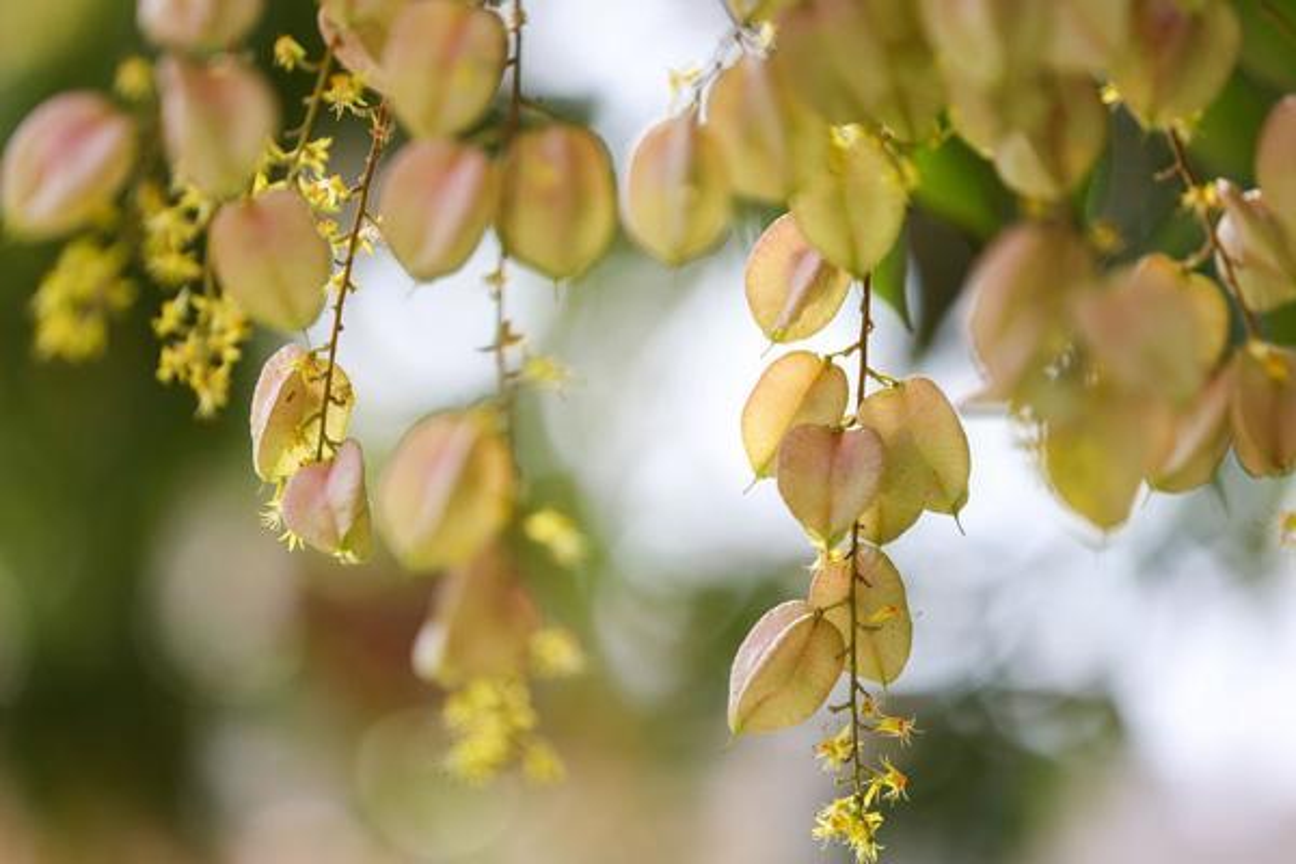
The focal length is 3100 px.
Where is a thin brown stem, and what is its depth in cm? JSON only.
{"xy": [852, 560], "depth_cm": 90.2}
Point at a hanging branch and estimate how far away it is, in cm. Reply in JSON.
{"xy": [351, 258], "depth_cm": 88.1}
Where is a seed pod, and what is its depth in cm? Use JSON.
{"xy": [1024, 301], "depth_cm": 73.8}
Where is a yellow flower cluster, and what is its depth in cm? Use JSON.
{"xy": [201, 346], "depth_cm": 90.0}
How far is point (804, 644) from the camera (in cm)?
89.2
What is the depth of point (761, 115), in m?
0.786
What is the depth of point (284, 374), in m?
0.898
